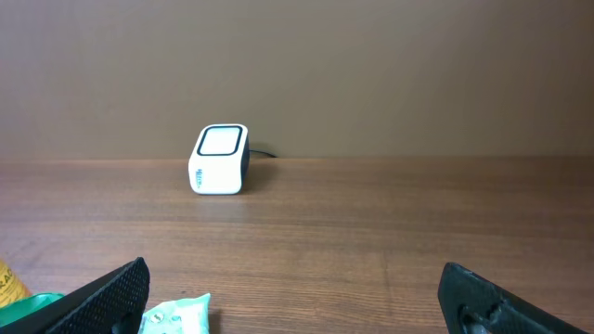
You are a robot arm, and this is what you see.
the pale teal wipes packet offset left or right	0.11 m to the left
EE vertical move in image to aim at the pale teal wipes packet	down
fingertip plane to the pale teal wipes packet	0.12 m
